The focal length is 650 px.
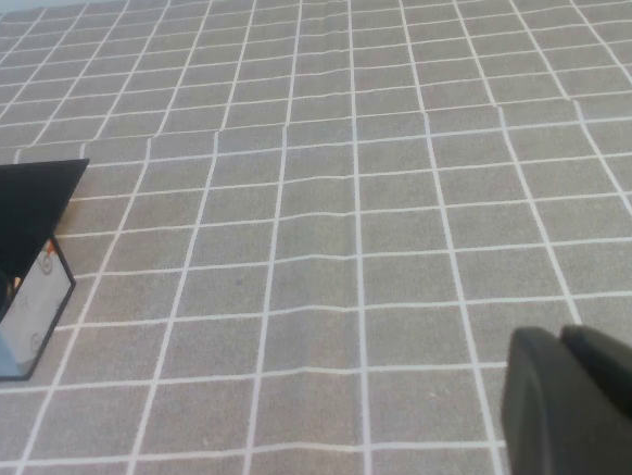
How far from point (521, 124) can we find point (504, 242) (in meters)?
0.127

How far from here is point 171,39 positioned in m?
0.628

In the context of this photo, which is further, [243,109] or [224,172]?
[243,109]

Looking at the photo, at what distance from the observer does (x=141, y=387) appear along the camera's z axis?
300 millimetres

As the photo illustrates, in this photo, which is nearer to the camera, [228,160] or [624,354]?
[624,354]

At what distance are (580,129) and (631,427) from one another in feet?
1.283

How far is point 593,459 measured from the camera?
0.072 metres

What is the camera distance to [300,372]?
0.298m

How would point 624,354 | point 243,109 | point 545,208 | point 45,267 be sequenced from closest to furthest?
point 624,354 < point 45,267 < point 545,208 < point 243,109

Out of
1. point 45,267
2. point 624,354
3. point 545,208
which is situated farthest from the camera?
point 545,208

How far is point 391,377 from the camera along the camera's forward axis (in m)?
0.291

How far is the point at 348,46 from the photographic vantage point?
0.575 metres

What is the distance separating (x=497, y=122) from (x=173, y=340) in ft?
0.880

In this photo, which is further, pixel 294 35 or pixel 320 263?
pixel 294 35

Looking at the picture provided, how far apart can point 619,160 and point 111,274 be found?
30.9 cm

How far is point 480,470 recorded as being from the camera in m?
0.253

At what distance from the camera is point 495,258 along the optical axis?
34.7 centimetres

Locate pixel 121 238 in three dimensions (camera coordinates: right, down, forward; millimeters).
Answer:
(-117, 1, 391)

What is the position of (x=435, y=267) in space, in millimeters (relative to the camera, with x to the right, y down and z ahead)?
(63, 16, 345)

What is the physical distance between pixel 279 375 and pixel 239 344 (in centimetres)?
2.9

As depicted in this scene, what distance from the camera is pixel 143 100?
1.746 feet

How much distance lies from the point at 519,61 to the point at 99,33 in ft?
1.335

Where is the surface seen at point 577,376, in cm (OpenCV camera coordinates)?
(3.7, 2.0, 9.4)
